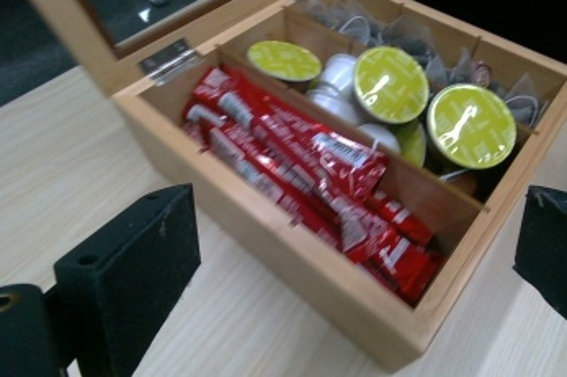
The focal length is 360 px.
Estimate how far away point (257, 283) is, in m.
0.234
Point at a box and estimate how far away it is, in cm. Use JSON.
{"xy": [242, 15], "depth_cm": 27.4}
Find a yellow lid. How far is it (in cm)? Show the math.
Position in the image: (471, 123)
Endpoints: (428, 127), (515, 127)
Span in the image = 515 - 428 = 87 px
Actual span ≈ 5.3 cm
Depth = focal length * actual span / span in the image = 360 * 5.3 / 87 = 21.9 cm
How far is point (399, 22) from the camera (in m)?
0.296
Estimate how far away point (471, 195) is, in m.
0.215
